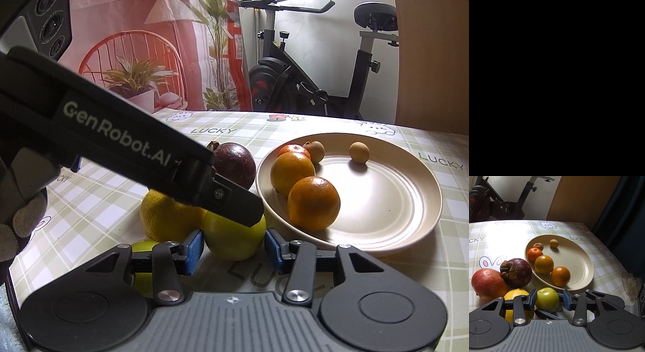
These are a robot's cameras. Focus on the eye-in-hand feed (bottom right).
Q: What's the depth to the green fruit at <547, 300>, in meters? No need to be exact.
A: 0.15 m
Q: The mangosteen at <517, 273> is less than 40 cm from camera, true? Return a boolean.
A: True
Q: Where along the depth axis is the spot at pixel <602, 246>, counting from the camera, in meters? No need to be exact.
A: 0.48 m
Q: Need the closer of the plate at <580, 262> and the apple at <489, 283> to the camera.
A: The apple
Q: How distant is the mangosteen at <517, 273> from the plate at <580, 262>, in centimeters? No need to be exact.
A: 20 cm
